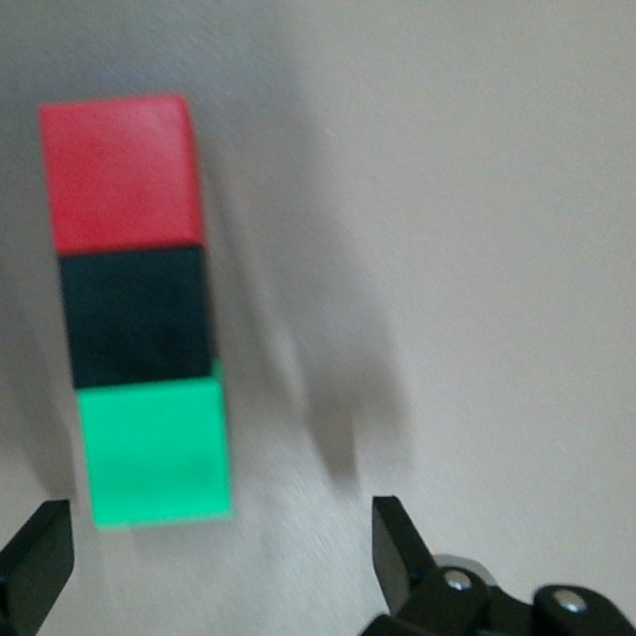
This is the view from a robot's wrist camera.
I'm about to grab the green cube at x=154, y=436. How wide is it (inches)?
Somewhere near 1.3 inches.
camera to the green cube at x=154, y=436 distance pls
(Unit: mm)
125 millimetres, roughly.
